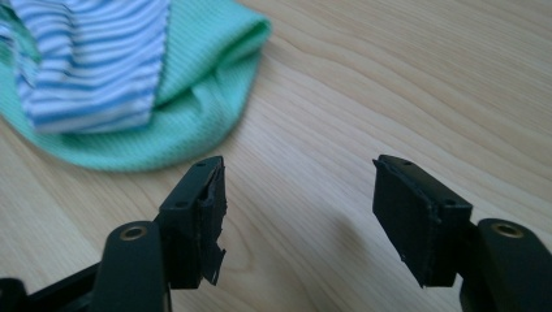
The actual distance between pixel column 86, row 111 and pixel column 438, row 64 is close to nineteen centimetres.
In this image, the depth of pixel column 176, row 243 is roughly seven centimetres.
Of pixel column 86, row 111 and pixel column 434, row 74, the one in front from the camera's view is pixel column 86, row 111.
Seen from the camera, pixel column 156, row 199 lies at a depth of thirteen centimetres.
